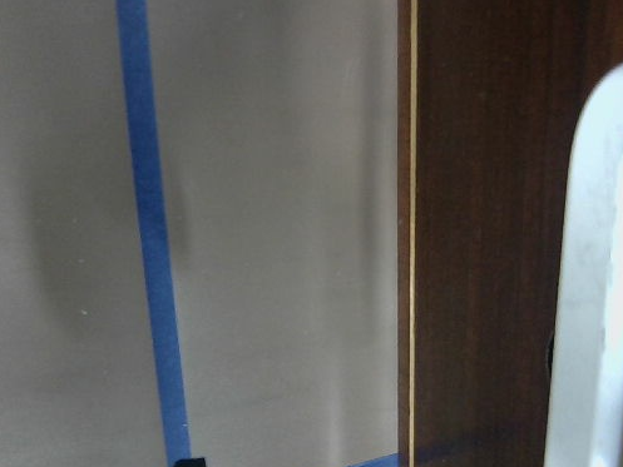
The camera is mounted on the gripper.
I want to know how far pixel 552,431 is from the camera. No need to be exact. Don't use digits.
thirteen centimetres
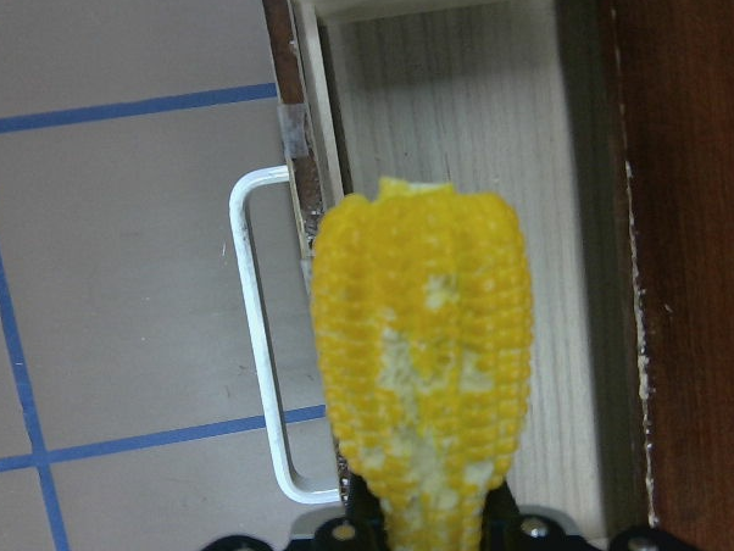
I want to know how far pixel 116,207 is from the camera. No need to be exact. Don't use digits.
thirty-nine centimetres
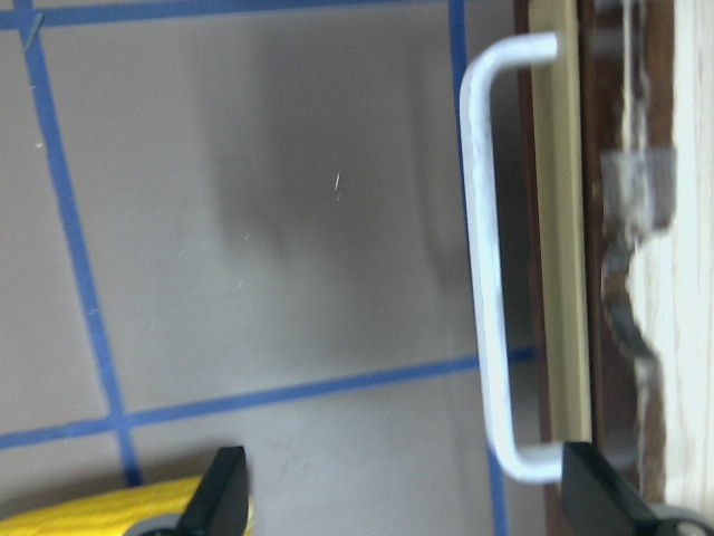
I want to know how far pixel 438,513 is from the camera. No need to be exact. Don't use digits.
thirty-eight centimetres
